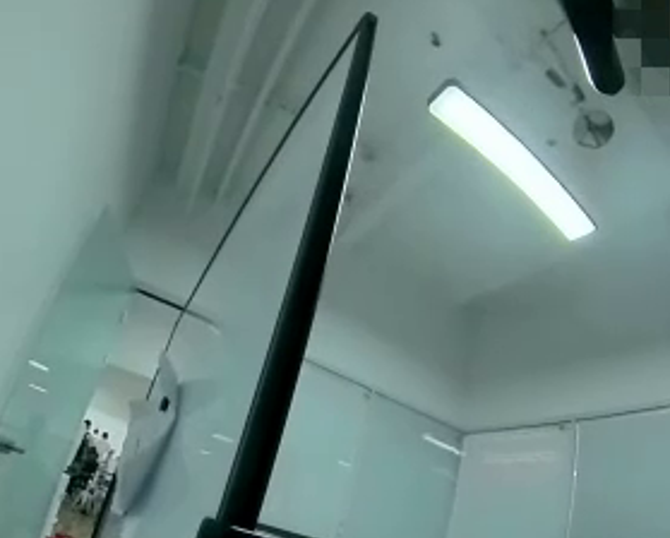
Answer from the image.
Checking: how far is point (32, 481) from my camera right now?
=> roughly 1231 millimetres
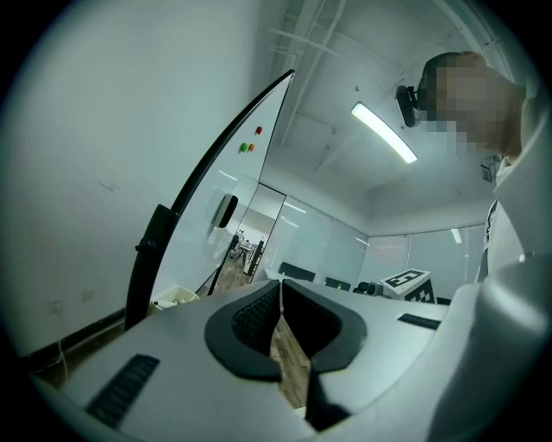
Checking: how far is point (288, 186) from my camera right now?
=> roughly 2665 millimetres
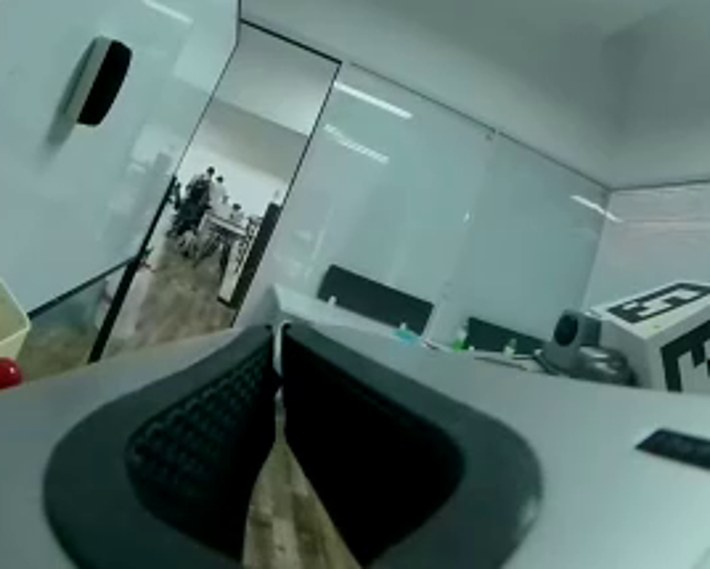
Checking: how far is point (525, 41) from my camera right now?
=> roughly 2548 millimetres
